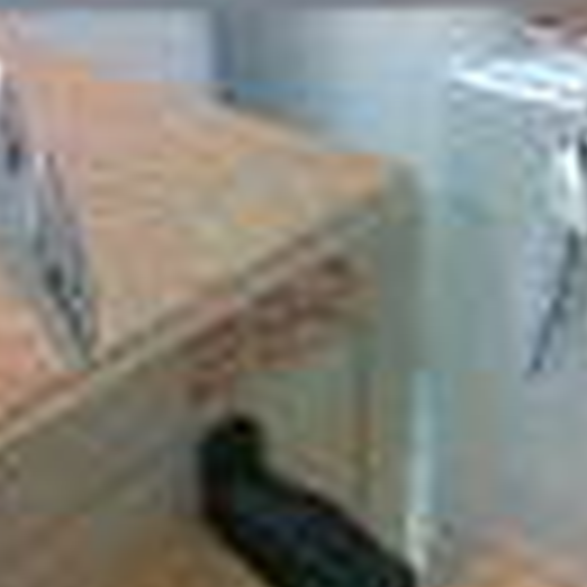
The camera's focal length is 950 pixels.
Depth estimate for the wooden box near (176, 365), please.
27.4cm
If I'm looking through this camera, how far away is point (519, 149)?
36.9cm
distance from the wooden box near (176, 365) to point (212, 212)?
8.3cm
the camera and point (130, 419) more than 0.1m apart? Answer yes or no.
Yes
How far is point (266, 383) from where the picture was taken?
31.1cm
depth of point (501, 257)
39.7cm
